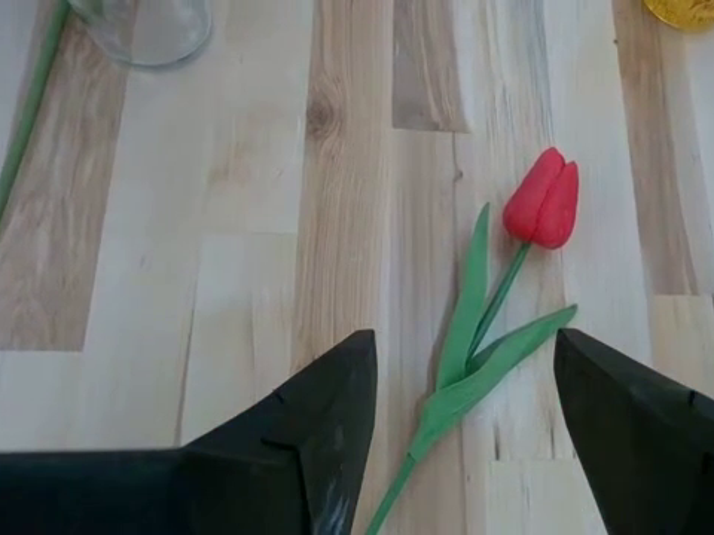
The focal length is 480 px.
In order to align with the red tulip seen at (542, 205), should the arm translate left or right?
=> right
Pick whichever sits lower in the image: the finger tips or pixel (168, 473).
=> pixel (168, 473)
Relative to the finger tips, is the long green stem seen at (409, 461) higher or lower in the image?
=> lower
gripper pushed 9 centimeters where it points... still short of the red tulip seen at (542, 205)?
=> yes
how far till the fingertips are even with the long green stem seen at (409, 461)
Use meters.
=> approximately 0.069 meters
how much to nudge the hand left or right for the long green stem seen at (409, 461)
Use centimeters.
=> 1.6 centimeters left
